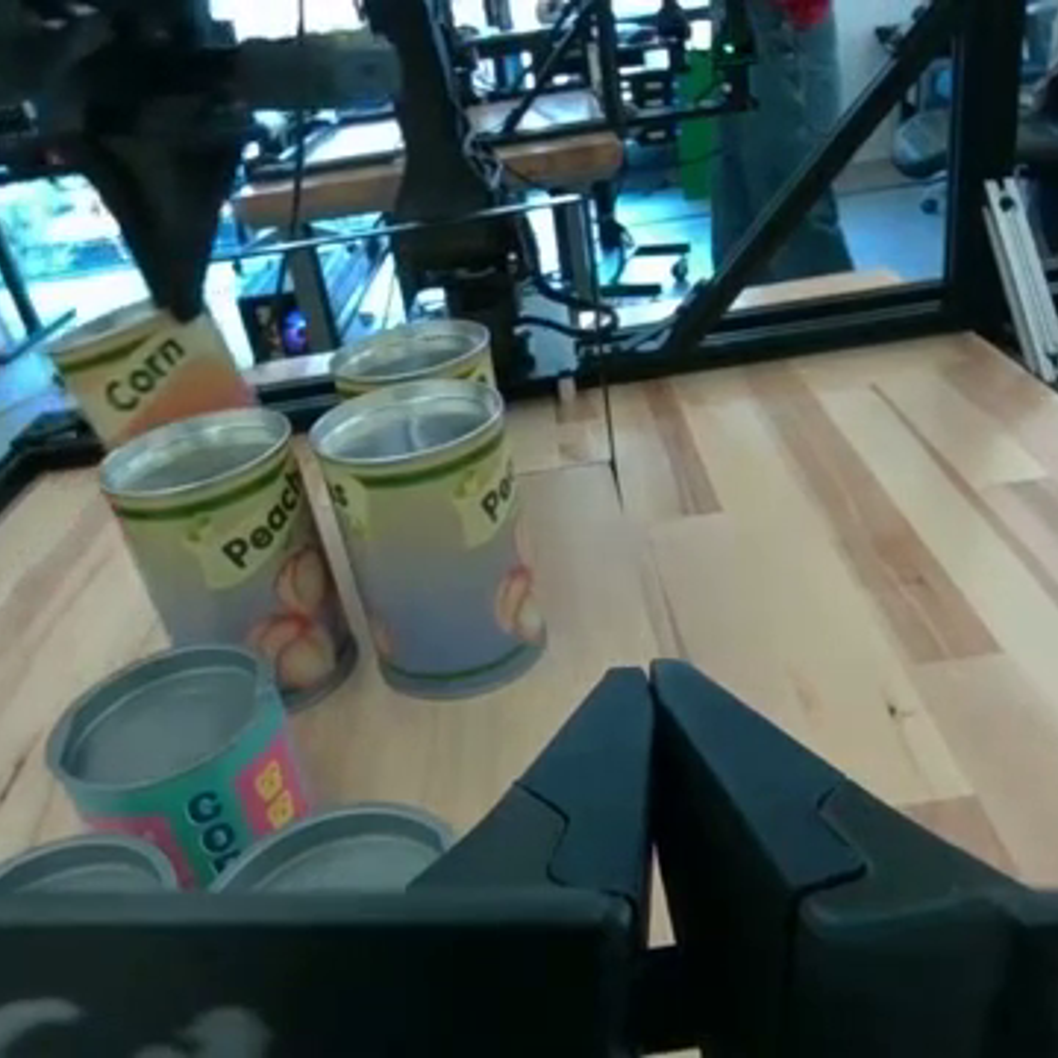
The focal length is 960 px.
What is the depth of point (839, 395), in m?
0.650
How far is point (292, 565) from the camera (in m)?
0.339
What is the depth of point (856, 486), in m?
0.537
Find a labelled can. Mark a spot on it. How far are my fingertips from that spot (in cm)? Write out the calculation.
Where the fingertips would meet: pixel (644, 705), depth ≈ 11.0 cm
Labelled can: pixel (204, 483), depth ≈ 31.0 cm
Ahead = object depth - fingertip depth = 31.0 - 11.0 = 20.0 cm
Right of the fingertips ≈ -12.5 cm
Down from the fingertips ≈ -3.7 cm
Straight-line distance = sqrt(ahead^2 + right^2 + down^2) = sqrt(20.0^2 + (-12.5)^2 + (-3.7)^2) = 23.9 cm
